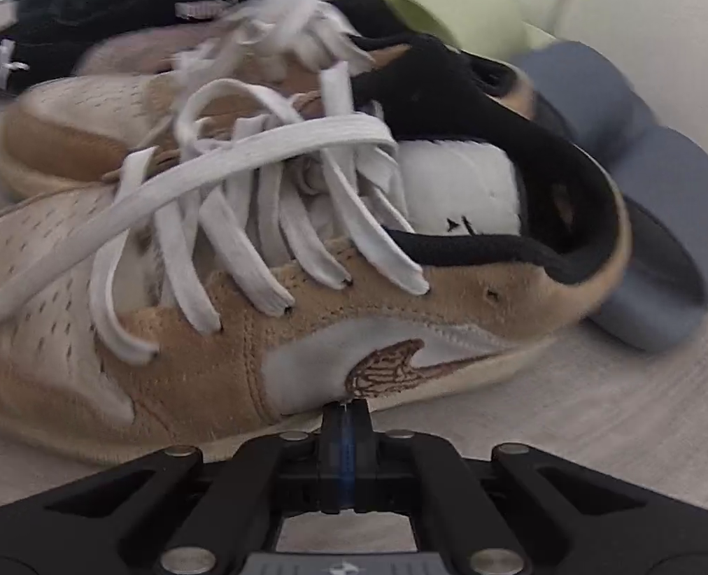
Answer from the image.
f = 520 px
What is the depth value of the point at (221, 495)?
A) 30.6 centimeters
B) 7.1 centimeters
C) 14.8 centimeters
B)
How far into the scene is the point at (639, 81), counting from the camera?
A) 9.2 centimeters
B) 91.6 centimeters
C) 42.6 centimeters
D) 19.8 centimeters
C)
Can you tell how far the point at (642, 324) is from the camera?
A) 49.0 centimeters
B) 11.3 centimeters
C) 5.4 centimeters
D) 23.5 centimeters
D)
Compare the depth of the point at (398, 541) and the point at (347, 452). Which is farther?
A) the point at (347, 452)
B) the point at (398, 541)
B)
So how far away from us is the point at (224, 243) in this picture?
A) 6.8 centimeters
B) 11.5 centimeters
B)
